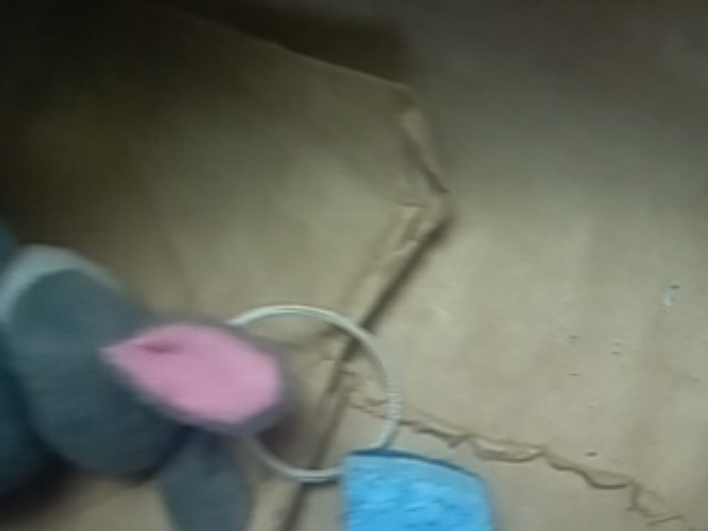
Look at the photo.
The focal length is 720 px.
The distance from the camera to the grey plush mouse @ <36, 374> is 11.3 centimeters.
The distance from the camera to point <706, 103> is 13.6 centimeters.
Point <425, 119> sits 14.9 centimeters from the camera.
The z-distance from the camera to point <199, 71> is 15.6 centimeters.
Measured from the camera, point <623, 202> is 14.1 centimeters away.
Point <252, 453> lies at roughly 13.3 centimeters from the camera.
